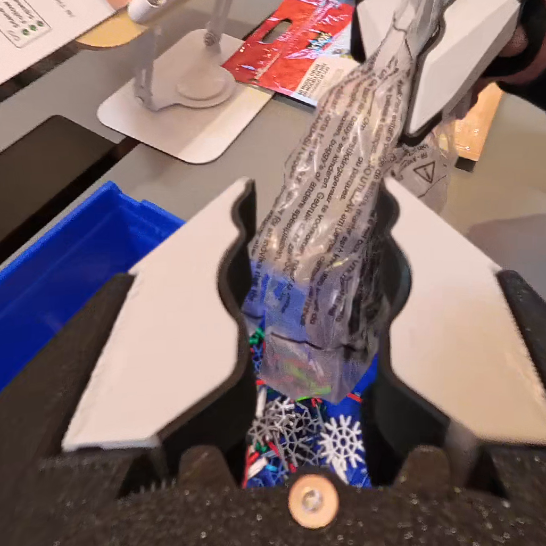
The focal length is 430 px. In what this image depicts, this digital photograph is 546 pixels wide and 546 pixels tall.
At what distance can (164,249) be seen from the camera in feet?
0.34

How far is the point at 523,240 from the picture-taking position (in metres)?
0.43

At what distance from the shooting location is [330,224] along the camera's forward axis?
0.409ft

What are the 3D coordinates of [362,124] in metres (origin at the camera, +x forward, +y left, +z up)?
(0.128, -0.028, 0.048)

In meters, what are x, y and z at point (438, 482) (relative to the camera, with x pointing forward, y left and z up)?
(0.057, -0.022, -0.027)

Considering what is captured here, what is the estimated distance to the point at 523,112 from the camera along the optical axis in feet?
1.71

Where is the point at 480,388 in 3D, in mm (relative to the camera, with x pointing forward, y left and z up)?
(68, -33, -18)

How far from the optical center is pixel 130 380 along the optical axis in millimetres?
75

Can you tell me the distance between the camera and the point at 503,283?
85 millimetres

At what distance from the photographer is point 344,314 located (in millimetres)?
132

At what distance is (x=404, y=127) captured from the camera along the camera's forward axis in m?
0.14

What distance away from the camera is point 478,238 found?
1.431ft
